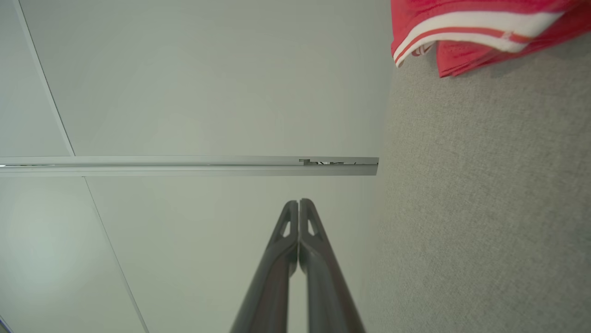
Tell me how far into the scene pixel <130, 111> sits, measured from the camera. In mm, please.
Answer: about 712 mm
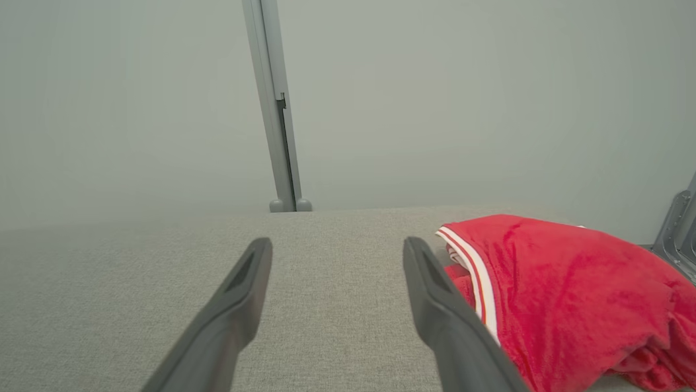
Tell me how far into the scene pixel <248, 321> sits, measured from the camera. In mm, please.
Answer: about 83 mm
